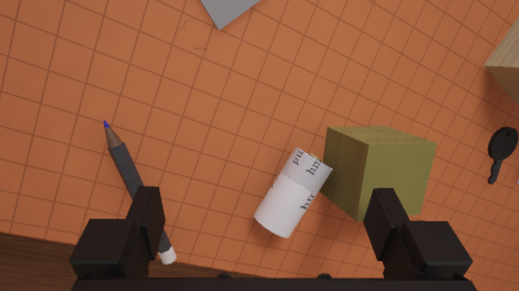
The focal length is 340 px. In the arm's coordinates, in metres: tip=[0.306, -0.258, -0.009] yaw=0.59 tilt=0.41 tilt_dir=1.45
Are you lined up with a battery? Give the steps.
Battery: at (292, 192)
Going straight down, the gripper lands at: (241, 173)
Offset right in the image ≈ 0.024 m
Offset up in the image ≈ -0.005 m
Image right, in the arm's axes = (cos(yaw), sin(yaw)) = (cos(0.59), sin(0.59)) = (0.831, 0.556)
Image up, in the arm's axes = (-sin(yaw), cos(yaw)) = (-0.556, 0.831)
Move = offset right · image right + offset up · image up = 0.024 · (0.831, 0.556) + (-0.005) · (-0.556, 0.831) = (0.023, 0.009) m
Target = tip + move = (0.306, -0.258) + (0.023, 0.009) = (0.329, -0.249) m
Length of the move = √(0.023² + 0.009²) = 0.025 m
Lined up (within 0.02 m)? 0.025 ≥ 0.02, so no
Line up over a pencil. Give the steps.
Pencil: at (132, 182)
Going straight down, the gripper lands at: (241, 173)
Offset right in the image ≈ -0.063 m
Offset up in the image ≈ 0.003 m
Image right, in the arm's axes = (cos(yaw), sin(yaw)) = (cos(0.59), sin(0.59)) = (0.831, 0.556)
Image up, in the arm's axes = (-sin(yaw), cos(yaw)) = (-0.556, 0.831)
Move = offset right · image right + offset up · image up = -0.063 · (0.831, 0.556) + 0.003 · (-0.556, 0.831) = (-0.054, -0.033) m
Target = tip + move = (0.306, -0.258) + (-0.054, -0.033) = (0.252, -0.291) m
Length of the move = √((-0.054)² + (-0.033)²) = 0.063 m
Lined up already (within 0.02 m)? 0.063 ≥ 0.02, so no
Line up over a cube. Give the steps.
Cube: at (376, 166)
Going straight down, the gripper lands at: (241, 173)
Offset right in the image ≈ 0.063 m
Offset up in the image ≈ 0.013 m
Image right, in the arm's axes = (cos(yaw), sin(yaw)) = (cos(0.59), sin(0.59)) = (0.831, 0.556)
Image up, in the arm's axes = (-sin(yaw), cos(yaw)) = (-0.556, 0.831)
Move = offset right · image right + offset up · image up = 0.063 · (0.831, 0.556) + 0.013 · (-0.556, 0.831) = (0.045, 0.046) m
Target = tip + move = (0.306, -0.258) + (0.045, 0.046) = (0.351, -0.212) m
Length of the move = √(0.045² + 0.046²) = 0.064 m
Lined up already (within 0.02 m)? 0.064 ≥ 0.02, so no
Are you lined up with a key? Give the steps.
Key: at (501, 149)
Going straight down, the gripper lands at: (241, 173)
Offset right in the image ≈ 0.207 m
Offset up in the image ≈ 0.001 m
Image right, in the arm's axes = (cos(yaw), sin(yaw)) = (cos(0.59), sin(0.59)) = (0.831, 0.556)
Image up, in the arm's axes = (-sin(yaw), cos(yaw)) = (-0.556, 0.831)
Move = offset right · image right + offset up · image up = 0.207 · (0.831, 0.556) + 0.001 · (-0.556, 0.831) = (0.171, 0.116) m
Target = tip + move = (0.306, -0.258) + (0.171, 0.116) = (0.477, -0.142) m
Length of the move = √(0.171² + 0.116²) = 0.207 m
Lined up (within 0.02 m)? 0.207 ≥ 0.02, so no
